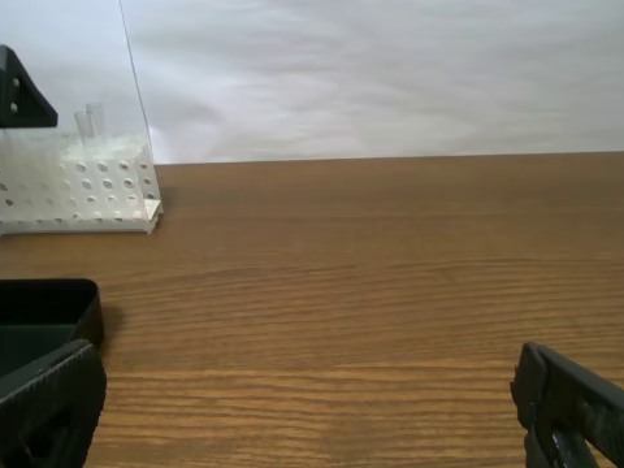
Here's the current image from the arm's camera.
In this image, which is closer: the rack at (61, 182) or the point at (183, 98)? the rack at (61, 182)
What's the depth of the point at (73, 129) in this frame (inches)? 23.3 in
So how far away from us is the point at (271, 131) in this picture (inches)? 23.7 in
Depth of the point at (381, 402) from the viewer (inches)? 11.0 in
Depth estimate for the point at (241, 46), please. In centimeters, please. 54.4 cm
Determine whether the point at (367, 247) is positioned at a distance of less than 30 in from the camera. yep
